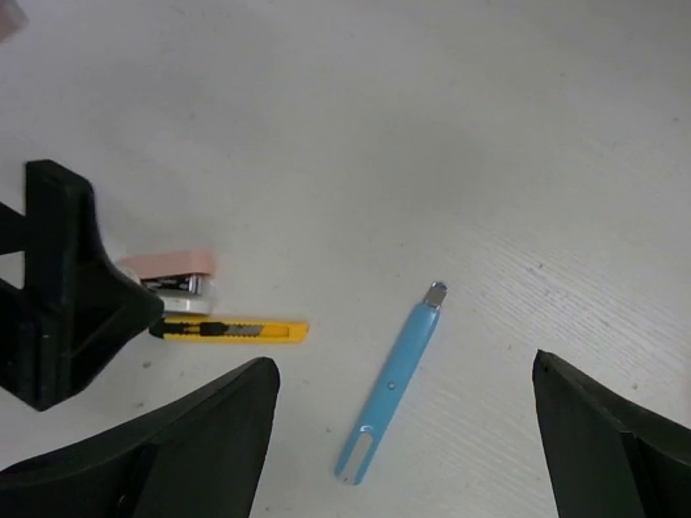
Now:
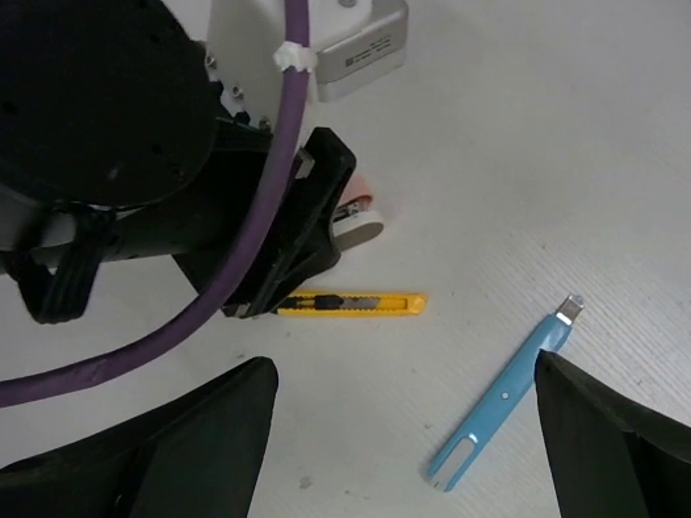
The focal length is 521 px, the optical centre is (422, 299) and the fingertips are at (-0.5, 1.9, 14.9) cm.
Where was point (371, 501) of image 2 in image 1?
[291, 511]
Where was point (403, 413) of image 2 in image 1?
[304, 423]
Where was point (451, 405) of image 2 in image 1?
[346, 406]
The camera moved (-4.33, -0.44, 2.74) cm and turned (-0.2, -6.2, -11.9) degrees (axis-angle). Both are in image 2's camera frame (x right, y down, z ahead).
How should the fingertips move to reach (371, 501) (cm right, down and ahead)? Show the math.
Same point in image 1: (291, 511)
Lens distortion: small
With the camera's turn undone = (291, 511) rotated by (0.2, 6.2, 11.9) degrees = (310, 479)
Parallax in x = 310 - 371 = -61 px
Pixels from centre = 310 - 422 = -112 px
Depth = (focal length * move right - pixels from centre * move ahead) / parallax = (521 * (-4.33) - (-112) * 2.74) / (-61) = (-2255.93 - (-306.88)) / (-61) = -1949.05 / (-61) = 32.0 cm
Right of the camera = (x - centre x) * depth / focal length = (371 - 422) * 32.0 / 521 = -3.1 cm
Down from the camera = (y - centre y) * depth / focal length = (501 - 299) * 32.0 / 521 = 12.4 cm
Offset = (right, down, depth) - fingertips = (-3.1, 12.4, 32.0) - (-0.5, 1.9, 14.9) = (-2.6, 10.5, 17.1) cm
Between the fingers? no
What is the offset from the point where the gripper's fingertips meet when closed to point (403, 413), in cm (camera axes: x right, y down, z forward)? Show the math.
Same point in image 1: (304, 423)
Lens distortion: small
With the camera's turn undone = (304, 423) rotated by (0.2, 6.2, 11.9) degrees = (340, 398)
Parallax in x = 340 - 403 = -63 px
Pixels from centre = 340 - 422 = -82 px
Depth = (focal length * move right - pixels from centre * move ahead) / parallax = (521 * (-4.33) - (-82) * 2.74) / (-63) = (-2255.93 - (-224.68)) / (-63) = -2031.25 / (-63) = 32.2 cm
Right of the camera = (x - centre x) * depth / focal length = (403 - 422) * 32.2 / 521 = -1.2 cm
Down from the camera = (y - centre y) * depth / focal length = (413 - 299) * 32.2 / 521 = 7.0 cm
Offset = (right, down, depth) - fingertips = (-1.2, 7.0, 32.2) - (-0.5, 1.9, 14.9) = (-0.7, 5.1, 17.3) cm
Between the fingers? no
